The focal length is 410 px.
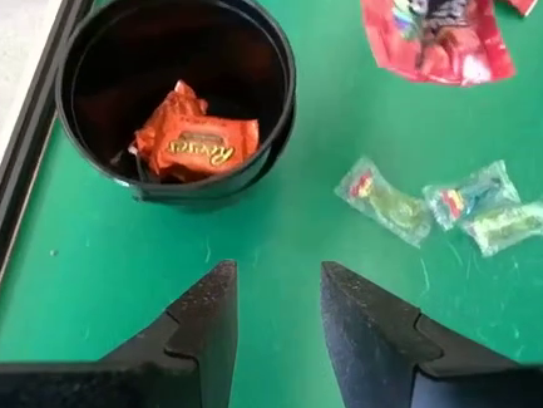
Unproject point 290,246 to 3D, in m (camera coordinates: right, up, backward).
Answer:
(0.015, -0.035, -0.334)

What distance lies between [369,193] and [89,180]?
23.9 centimetres

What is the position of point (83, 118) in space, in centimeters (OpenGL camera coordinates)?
(-12.6, 5.7, -26.3)

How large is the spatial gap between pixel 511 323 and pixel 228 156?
0.253 metres

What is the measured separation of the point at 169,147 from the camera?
304 mm

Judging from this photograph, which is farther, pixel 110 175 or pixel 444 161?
pixel 444 161

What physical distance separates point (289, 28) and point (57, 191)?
26.2 centimetres

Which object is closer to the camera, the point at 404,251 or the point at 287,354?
the point at 287,354

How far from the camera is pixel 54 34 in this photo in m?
0.363

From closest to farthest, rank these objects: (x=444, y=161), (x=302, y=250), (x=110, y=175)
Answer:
1. (x=110, y=175)
2. (x=302, y=250)
3. (x=444, y=161)

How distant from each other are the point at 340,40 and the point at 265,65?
13.4cm

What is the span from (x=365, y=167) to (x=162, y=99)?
18.5 cm

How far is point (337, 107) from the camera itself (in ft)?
1.216

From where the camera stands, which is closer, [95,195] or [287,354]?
[287,354]

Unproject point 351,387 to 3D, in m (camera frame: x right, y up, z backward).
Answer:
(0.016, -0.038, -0.085)

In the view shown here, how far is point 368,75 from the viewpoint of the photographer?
15.00 inches

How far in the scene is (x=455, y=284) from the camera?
1.086 ft

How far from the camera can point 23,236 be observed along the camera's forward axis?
1.069ft

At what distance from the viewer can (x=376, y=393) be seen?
0.073m

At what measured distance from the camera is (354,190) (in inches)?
13.62

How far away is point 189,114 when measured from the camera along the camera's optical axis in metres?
0.343

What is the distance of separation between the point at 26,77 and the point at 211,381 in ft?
1.276

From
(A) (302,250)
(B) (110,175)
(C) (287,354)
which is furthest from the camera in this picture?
(A) (302,250)
